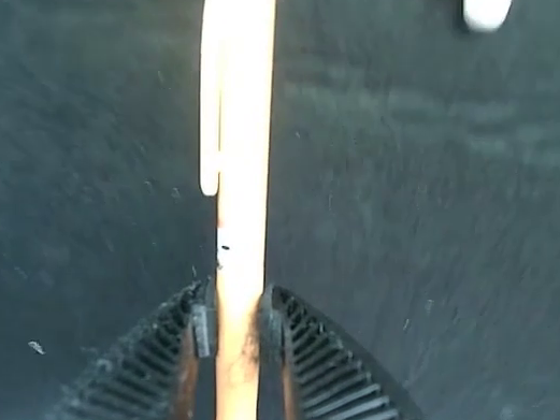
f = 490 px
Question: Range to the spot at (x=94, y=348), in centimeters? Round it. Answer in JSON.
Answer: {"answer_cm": 18}

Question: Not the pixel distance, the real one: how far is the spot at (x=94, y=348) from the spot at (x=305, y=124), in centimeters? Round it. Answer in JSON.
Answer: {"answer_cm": 12}

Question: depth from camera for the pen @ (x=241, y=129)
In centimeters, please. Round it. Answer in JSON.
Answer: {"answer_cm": 12}

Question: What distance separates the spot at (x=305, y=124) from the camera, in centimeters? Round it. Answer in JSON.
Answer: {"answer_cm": 17}

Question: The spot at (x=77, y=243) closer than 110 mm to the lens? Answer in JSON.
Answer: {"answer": false}

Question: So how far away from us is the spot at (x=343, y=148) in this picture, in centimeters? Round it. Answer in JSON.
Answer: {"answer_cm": 17}

